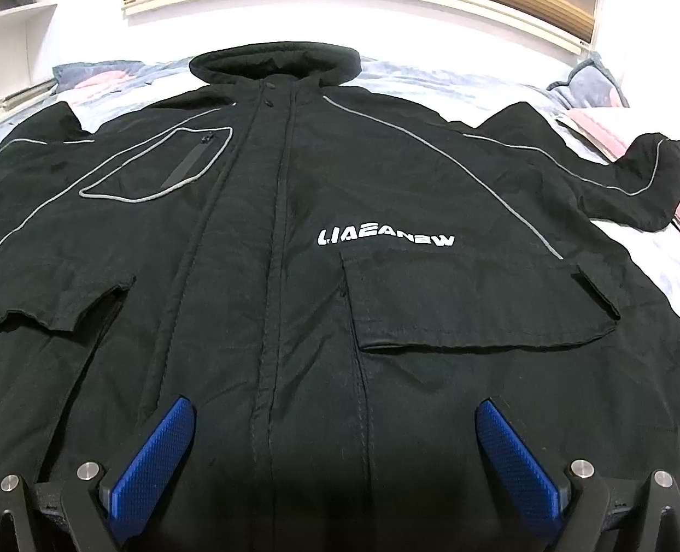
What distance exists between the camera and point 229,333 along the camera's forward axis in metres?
0.129

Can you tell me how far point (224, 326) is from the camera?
131 mm

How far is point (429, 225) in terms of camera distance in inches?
7.62

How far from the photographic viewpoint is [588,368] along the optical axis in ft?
0.420

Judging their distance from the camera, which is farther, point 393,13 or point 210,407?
point 393,13

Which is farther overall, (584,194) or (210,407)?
(584,194)

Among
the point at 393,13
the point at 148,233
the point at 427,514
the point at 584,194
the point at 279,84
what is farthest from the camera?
the point at 393,13

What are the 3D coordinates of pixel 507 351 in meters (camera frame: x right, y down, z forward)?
(0.074, 0.032, 0.133)

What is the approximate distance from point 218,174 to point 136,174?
0.076m

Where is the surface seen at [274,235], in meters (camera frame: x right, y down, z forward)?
(-0.035, -0.022, 0.179)

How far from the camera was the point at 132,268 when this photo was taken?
0.500ft

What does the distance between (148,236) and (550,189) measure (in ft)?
0.981

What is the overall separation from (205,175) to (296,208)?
8.2 cm

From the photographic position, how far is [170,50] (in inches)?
30.38

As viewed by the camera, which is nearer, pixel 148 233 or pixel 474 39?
pixel 148 233

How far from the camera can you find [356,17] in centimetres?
72.2

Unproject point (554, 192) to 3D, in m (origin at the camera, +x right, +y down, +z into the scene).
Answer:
(0.177, -0.073, 0.233)

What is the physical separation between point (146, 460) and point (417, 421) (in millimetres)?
88

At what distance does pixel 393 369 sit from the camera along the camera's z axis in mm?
122

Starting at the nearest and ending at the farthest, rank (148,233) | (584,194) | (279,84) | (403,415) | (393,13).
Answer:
(403,415)
(148,233)
(584,194)
(279,84)
(393,13)

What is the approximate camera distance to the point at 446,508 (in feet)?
0.281

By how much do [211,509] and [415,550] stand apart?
0.214 feet
